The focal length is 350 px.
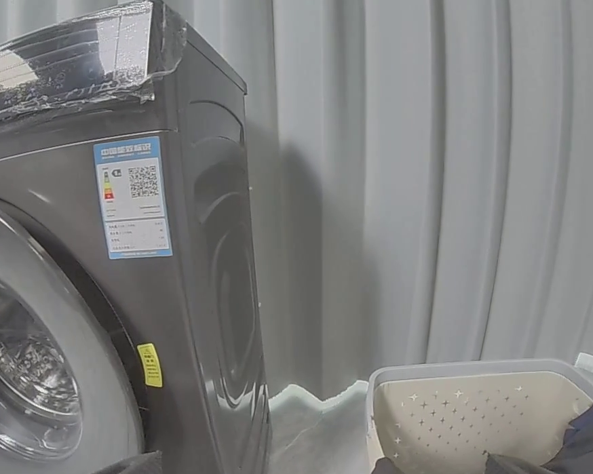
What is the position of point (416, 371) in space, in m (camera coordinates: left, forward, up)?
(-0.200, 0.539, -0.221)

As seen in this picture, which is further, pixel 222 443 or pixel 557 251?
pixel 557 251

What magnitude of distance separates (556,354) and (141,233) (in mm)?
1230

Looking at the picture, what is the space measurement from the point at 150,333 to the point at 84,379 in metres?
0.091

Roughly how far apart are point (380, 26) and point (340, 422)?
1031 mm

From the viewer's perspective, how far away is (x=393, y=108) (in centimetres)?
82.2

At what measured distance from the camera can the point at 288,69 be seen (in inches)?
32.39

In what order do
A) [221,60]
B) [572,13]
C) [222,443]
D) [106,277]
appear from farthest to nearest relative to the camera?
1. [572,13]
2. [221,60]
3. [222,443]
4. [106,277]

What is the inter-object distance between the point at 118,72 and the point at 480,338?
1.041 metres

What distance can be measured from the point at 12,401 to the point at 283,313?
0.666 metres

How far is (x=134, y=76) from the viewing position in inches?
11.00

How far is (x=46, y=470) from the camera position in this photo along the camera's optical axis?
0.388 m

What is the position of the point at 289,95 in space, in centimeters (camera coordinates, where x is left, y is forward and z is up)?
(1.9, 83.5, 34.1)

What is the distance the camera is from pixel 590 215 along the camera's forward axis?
0.838 m

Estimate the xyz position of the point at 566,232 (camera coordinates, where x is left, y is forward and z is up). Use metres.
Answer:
(-0.799, 0.890, 0.032)

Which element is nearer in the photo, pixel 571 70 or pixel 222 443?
pixel 222 443

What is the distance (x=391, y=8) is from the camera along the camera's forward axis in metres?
0.767

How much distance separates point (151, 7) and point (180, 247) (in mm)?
221

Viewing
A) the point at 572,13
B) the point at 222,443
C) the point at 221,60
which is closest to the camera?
the point at 222,443

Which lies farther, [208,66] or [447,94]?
[447,94]

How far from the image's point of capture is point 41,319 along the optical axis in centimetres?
31.9

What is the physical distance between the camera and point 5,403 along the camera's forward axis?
0.448 meters

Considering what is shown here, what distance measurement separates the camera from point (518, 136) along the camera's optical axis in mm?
840
